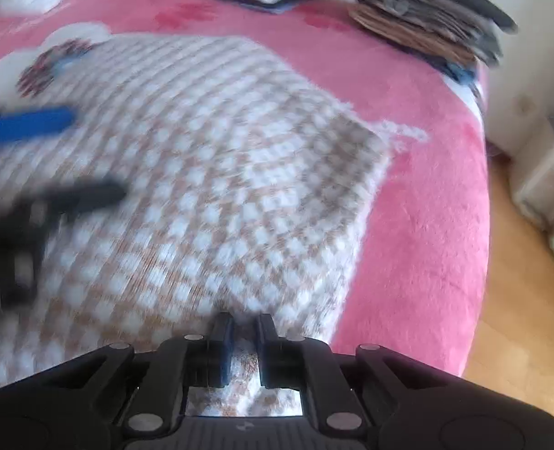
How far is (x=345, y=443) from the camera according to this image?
4.9cm

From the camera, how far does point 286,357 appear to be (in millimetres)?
92

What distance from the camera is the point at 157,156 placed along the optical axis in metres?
0.157

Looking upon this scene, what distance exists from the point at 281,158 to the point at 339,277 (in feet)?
0.194

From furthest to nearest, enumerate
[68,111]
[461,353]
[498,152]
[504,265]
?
[498,152]
[504,265]
[461,353]
[68,111]

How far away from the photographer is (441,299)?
0.211 m

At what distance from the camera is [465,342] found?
0.204 meters

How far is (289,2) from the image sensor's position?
482 mm

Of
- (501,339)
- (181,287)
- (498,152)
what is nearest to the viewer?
(181,287)

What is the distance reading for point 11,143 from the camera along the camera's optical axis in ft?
0.472

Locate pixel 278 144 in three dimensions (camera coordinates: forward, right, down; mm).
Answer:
(158, 1, -38)

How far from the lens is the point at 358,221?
0.155m

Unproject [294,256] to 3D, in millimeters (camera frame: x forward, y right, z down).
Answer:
(138, 7, 13)

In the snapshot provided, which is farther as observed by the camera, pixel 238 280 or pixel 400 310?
pixel 400 310

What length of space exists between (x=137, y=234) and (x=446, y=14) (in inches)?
20.14

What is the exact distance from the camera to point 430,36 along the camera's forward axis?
43.0 centimetres

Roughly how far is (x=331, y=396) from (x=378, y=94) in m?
0.346

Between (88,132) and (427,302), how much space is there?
0.753 feet

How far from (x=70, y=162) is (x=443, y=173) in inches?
11.47

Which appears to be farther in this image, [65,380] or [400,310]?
[400,310]

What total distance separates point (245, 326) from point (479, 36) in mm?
521

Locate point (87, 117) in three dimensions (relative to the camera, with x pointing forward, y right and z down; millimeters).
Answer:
(158, -101, -60)

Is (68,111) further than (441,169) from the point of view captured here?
No
